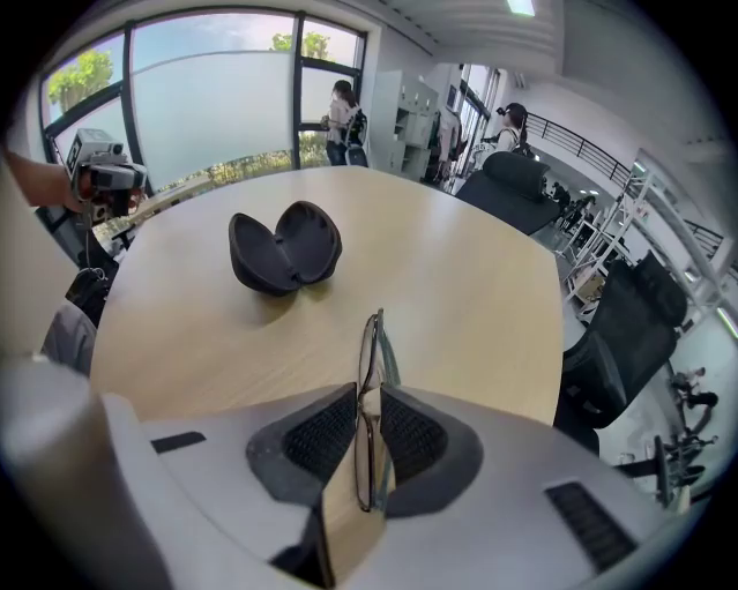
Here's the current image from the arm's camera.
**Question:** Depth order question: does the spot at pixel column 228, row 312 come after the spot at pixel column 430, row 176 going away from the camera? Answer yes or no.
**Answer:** No.

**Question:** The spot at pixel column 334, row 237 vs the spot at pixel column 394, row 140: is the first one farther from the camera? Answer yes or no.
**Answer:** No.

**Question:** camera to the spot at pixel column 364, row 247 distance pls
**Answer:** 26.8 cm.

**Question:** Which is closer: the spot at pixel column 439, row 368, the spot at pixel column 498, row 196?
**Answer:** The spot at pixel column 439, row 368.

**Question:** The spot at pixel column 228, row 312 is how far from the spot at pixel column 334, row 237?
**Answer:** 14.7 cm.

